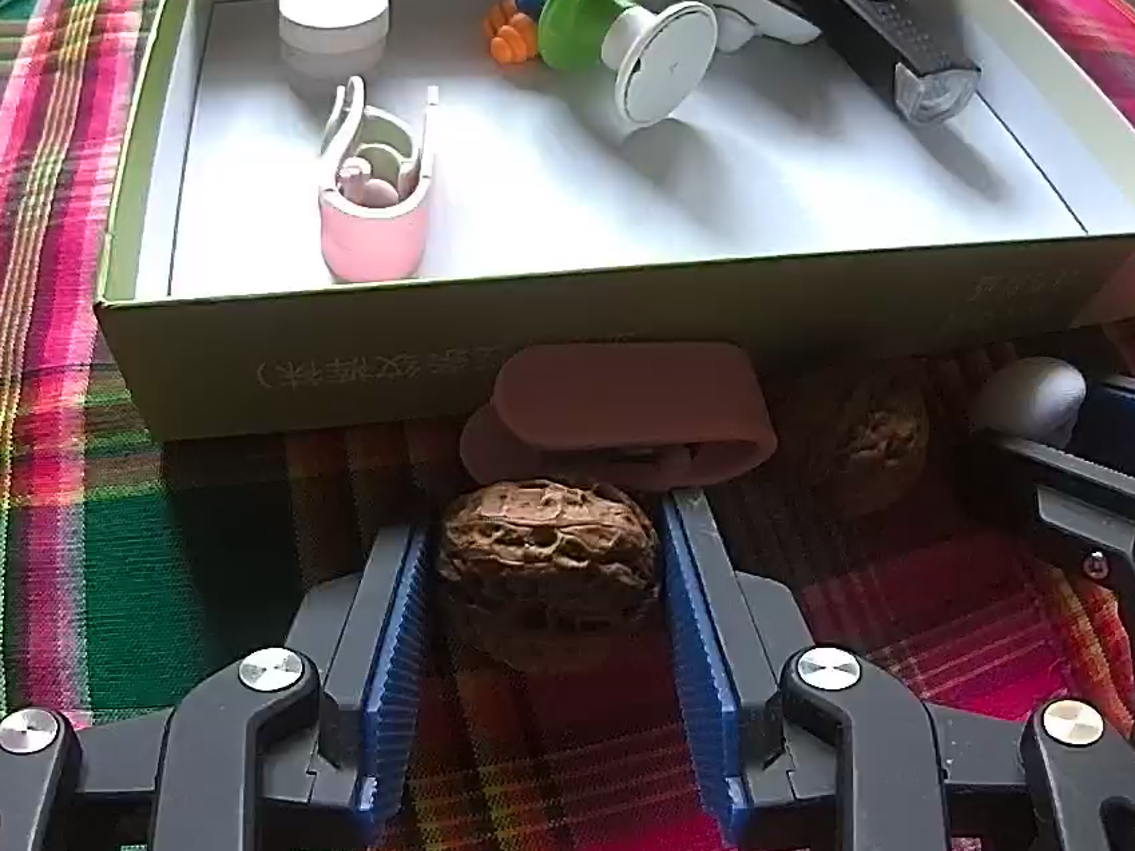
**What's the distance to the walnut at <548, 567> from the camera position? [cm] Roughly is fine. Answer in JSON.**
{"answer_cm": 10}

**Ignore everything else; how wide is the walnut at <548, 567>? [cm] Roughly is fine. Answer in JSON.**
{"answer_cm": 3}

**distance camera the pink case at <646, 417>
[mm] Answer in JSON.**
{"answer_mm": 121}

